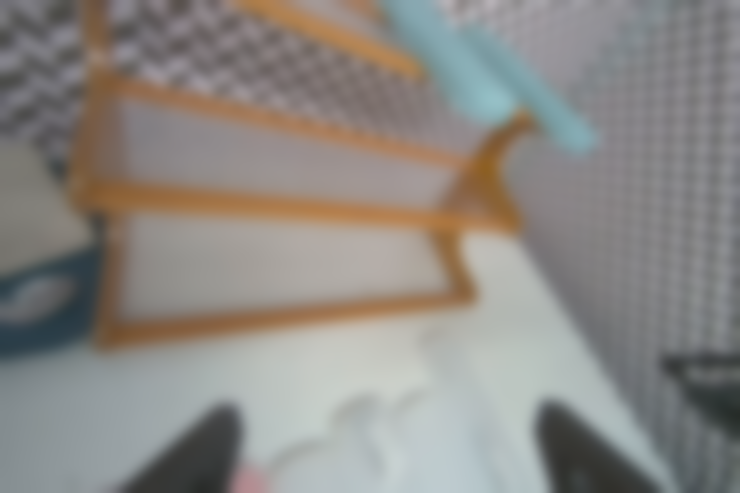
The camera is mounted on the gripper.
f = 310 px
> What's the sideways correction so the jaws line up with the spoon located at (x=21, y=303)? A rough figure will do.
Close to 0.31 m to the left.
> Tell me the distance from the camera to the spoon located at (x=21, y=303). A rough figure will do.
About 0.28 m from the camera.
